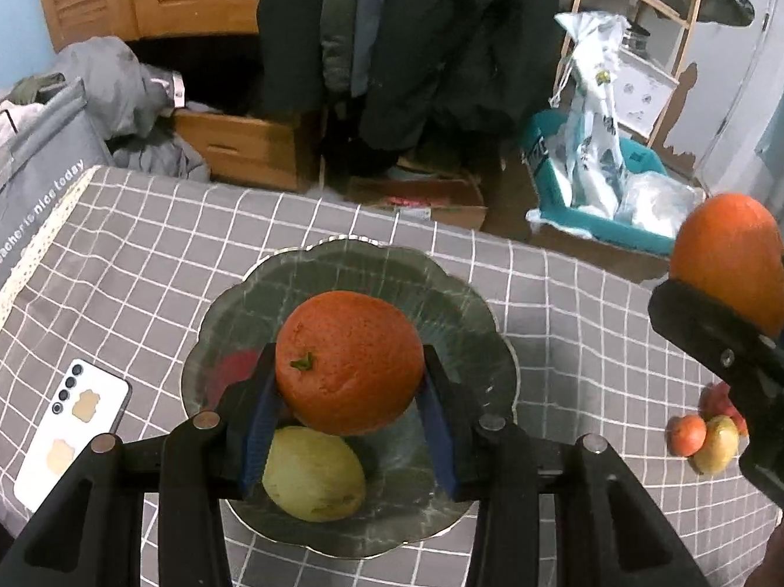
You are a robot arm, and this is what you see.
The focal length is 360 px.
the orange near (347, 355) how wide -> 4.2 centimeters
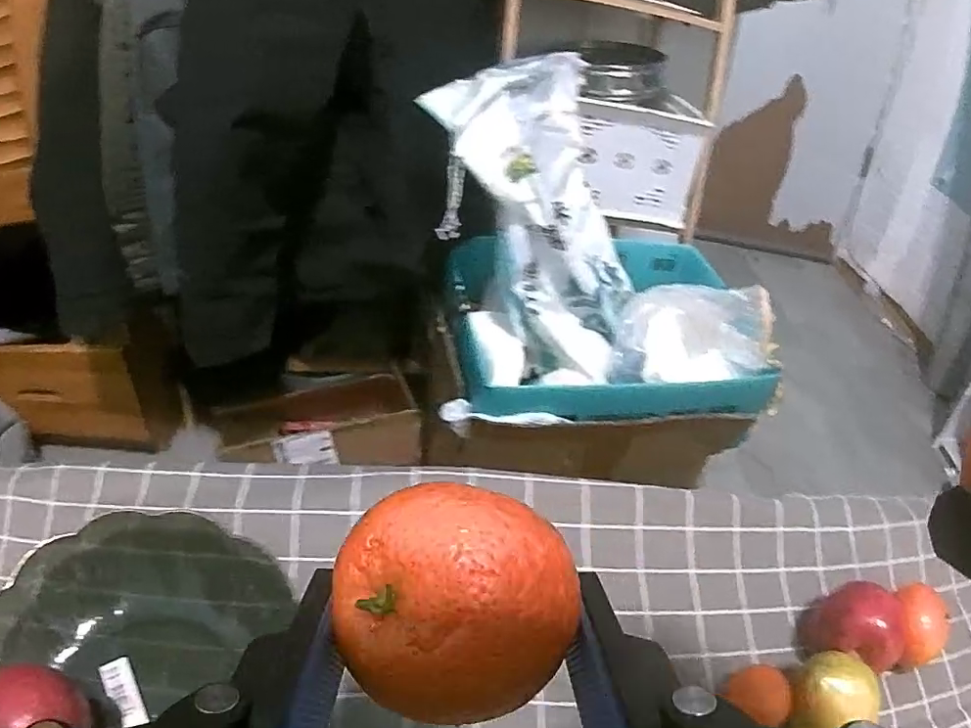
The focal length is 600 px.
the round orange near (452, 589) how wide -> 4.2 centimeters
